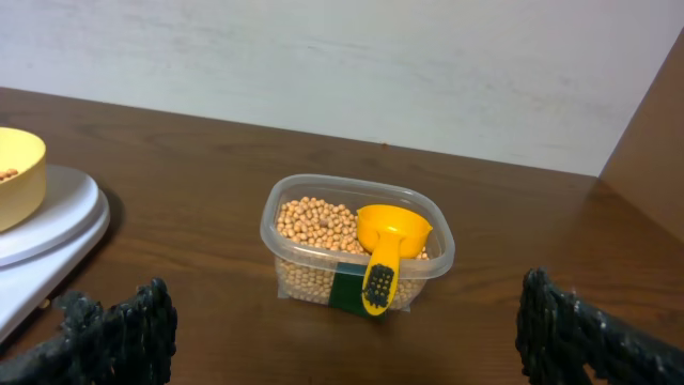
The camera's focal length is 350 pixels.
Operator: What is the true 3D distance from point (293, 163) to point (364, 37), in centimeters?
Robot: ~22.8 centimeters
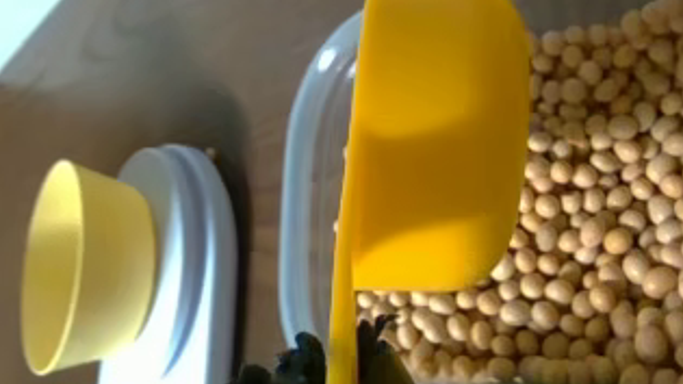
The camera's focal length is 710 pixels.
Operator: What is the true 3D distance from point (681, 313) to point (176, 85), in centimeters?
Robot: ~40.9 centimeters
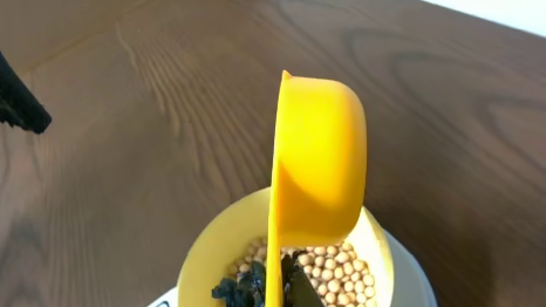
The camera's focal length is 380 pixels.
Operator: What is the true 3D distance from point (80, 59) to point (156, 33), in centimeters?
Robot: ~16.9 centimeters
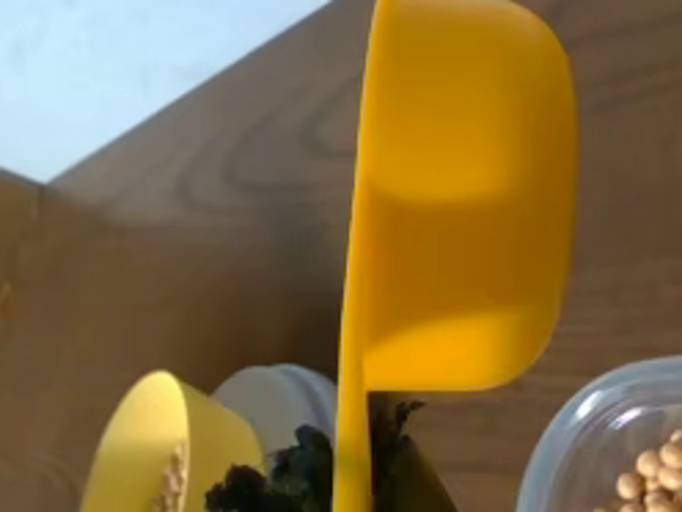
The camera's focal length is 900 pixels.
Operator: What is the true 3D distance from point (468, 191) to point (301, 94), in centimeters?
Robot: ~50.0 centimeters
